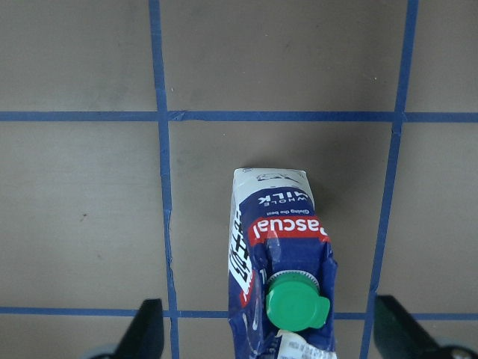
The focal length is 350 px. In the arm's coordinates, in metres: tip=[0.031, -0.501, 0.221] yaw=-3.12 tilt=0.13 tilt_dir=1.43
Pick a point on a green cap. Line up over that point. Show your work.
Green cap: pixel (296, 308)
Spot straight below the gripper: (263, 269)
Offset right in the picture ≈ 0.018 m
Offset up in the picture ≈ -0.020 m
Picture right, in the arm's axes = (cos(yaw), sin(yaw)) = (cos(-3.12), sin(-3.12)) = (-1.000, -0.022)
Picture up, in the arm's axes = (-sin(yaw), cos(yaw)) = (0.022, -1.000)
Move = offset right × picture right + offset up × picture up = 0.018 × (-1.000, -0.022) + (-0.020) × (0.022, -1.000) = (-0.018, 0.020) m
Goal = tip + move = (0.031, -0.501) + (-0.018, 0.020) = (0.013, -0.481) m
Length of the move = √((-0.018)² + 0.020²) = 0.027 m
Lined up already (within 0.02 m)? 0.027 ≥ 0.02, so no
